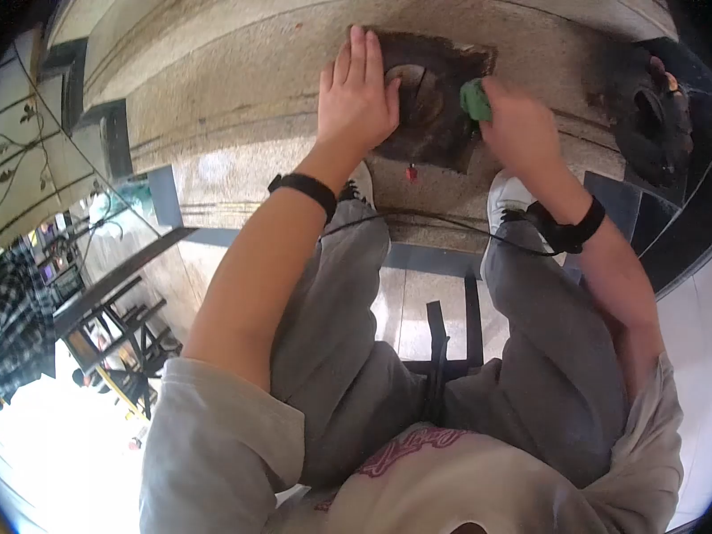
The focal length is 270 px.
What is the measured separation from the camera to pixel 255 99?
42.2cm

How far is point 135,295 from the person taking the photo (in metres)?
1.826

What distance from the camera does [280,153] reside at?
647mm

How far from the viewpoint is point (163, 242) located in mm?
884

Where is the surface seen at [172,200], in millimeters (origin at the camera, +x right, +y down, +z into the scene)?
(-679, -253, 828)

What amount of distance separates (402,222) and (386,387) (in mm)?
419

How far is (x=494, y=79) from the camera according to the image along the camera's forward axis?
213 mm

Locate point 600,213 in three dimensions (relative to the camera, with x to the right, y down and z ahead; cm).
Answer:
(26.2, -6.1, 20.1)

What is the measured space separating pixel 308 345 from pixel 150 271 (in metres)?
1.971

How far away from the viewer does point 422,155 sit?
35.0 centimetres

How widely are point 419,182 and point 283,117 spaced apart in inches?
12.55

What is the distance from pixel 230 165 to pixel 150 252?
1.755 feet

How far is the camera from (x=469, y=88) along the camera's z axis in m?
0.248

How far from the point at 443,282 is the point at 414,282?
4.13 inches

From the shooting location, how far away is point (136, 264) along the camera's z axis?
0.823 m

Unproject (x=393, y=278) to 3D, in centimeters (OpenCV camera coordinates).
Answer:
(13.0, 4.1, 95.2)

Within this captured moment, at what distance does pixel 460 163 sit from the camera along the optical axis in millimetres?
339
